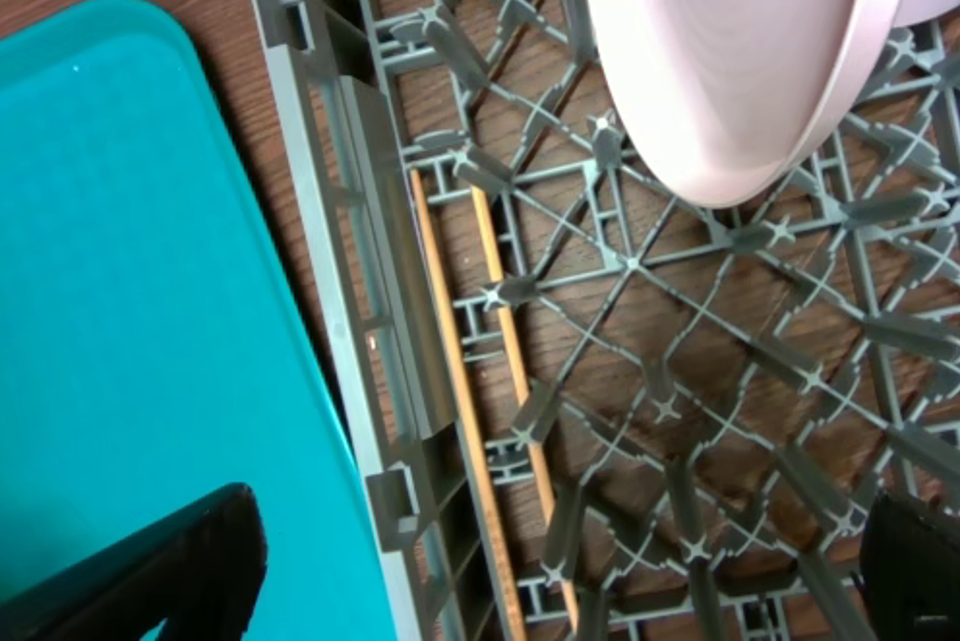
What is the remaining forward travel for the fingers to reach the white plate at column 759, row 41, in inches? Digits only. 5.1
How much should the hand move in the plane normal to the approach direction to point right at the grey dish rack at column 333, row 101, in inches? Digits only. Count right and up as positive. -3.7, 1.4
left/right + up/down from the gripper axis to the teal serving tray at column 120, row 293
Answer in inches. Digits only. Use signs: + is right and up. -9.6, -2.9
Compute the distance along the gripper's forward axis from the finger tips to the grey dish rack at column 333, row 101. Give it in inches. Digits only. 7.7
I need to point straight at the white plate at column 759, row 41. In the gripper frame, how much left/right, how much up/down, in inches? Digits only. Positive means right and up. 2.3, 2.4
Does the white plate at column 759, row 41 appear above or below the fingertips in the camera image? above
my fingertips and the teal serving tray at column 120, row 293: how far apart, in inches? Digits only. 13.8
